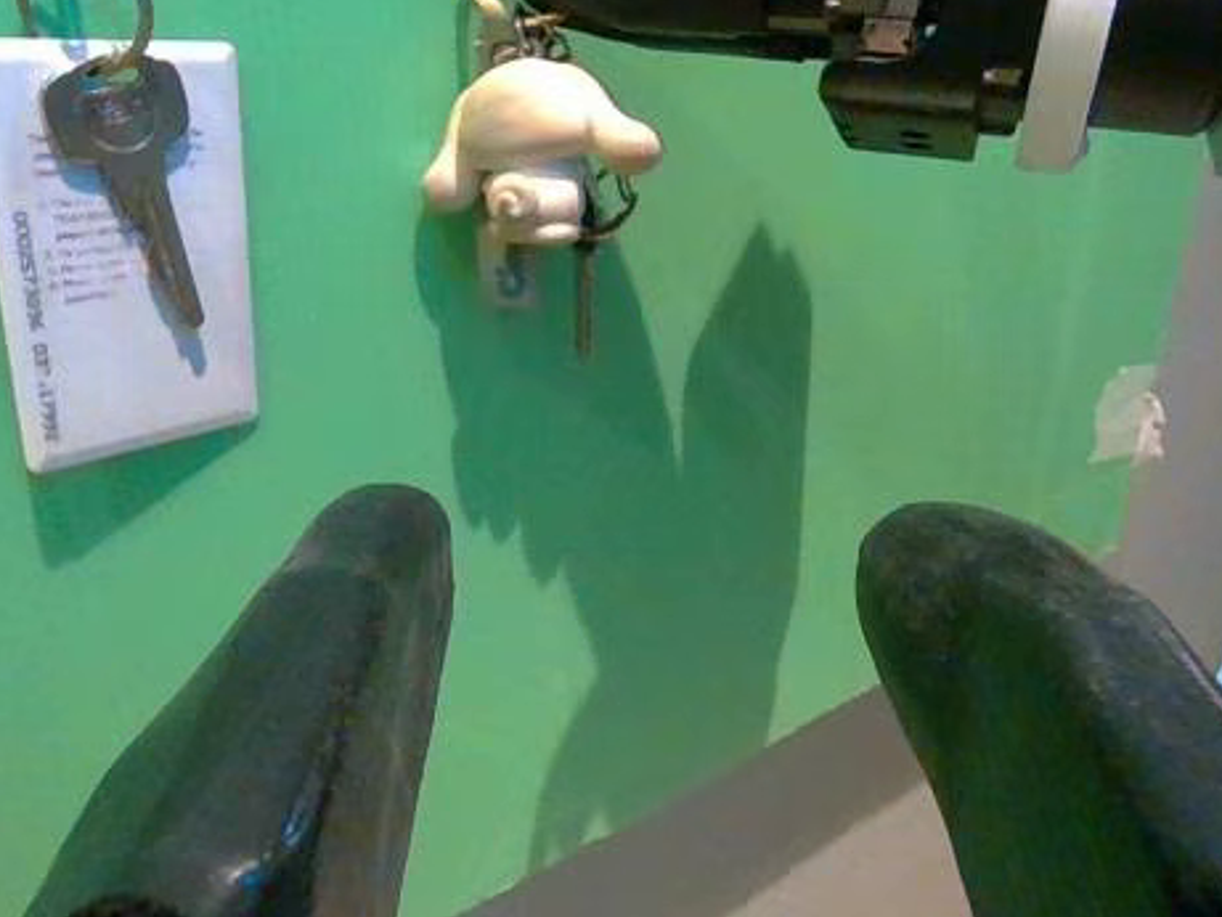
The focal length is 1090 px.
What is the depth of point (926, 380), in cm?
40.6
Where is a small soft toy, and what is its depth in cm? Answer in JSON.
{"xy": [528, 125], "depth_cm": 22.1}
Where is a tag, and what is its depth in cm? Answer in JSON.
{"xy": [115, 377], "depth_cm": 22.7}
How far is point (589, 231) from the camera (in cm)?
24.7
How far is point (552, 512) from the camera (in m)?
0.326
